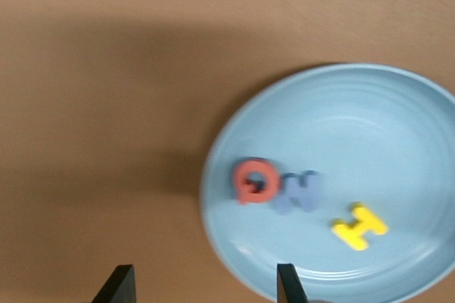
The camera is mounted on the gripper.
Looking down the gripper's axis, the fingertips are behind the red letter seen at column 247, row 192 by ten centimetres.
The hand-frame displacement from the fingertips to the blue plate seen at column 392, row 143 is thirteen centimetres right, five centimetres up and nine centimetres forward.
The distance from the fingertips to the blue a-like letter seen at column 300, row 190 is twelve centimetres.
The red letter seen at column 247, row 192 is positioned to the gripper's right.
